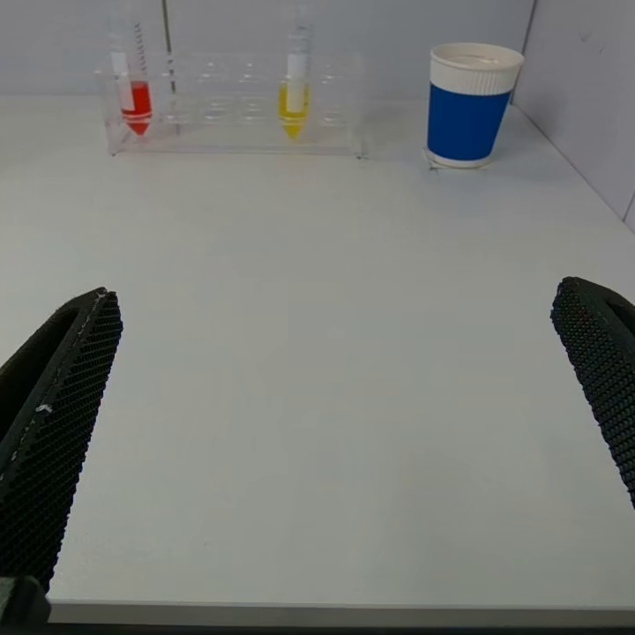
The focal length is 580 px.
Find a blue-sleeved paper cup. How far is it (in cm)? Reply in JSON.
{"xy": [474, 69], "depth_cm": 45.6}
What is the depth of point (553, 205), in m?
0.46
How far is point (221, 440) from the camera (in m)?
0.27
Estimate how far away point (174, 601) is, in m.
0.21
